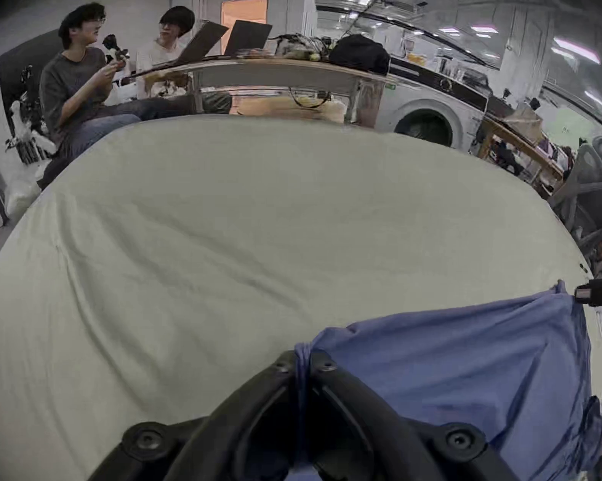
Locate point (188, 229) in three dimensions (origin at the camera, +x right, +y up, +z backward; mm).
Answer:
(-140, 15, -249)

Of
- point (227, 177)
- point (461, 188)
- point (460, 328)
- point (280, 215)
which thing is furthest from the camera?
point (461, 188)

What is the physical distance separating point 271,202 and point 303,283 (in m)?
0.135

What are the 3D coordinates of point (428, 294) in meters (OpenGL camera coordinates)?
(0.146, -0.059, -0.216)

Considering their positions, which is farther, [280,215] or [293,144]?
[293,144]

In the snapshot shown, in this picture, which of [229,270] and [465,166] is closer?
[229,270]

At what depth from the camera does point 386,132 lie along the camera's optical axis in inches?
25.28

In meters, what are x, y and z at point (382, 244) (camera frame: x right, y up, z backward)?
(0.104, -0.004, -0.263)

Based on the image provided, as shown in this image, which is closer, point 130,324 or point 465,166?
point 130,324

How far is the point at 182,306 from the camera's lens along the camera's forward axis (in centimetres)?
18.1

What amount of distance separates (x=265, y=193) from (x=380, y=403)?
296 millimetres

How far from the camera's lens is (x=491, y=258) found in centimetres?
26.8

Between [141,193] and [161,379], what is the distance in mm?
299

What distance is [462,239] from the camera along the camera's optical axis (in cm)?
28.9

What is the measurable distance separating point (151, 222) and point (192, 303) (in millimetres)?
148

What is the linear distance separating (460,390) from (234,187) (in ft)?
1.220

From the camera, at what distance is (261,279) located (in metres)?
0.212

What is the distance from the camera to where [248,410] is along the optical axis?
0.059 meters

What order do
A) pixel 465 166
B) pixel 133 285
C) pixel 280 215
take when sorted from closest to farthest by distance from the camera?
pixel 133 285, pixel 280 215, pixel 465 166

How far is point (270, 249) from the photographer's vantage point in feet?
0.786

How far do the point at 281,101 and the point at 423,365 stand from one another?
1.559 metres

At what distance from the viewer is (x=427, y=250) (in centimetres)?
26.4

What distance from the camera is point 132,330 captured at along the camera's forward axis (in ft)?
0.509
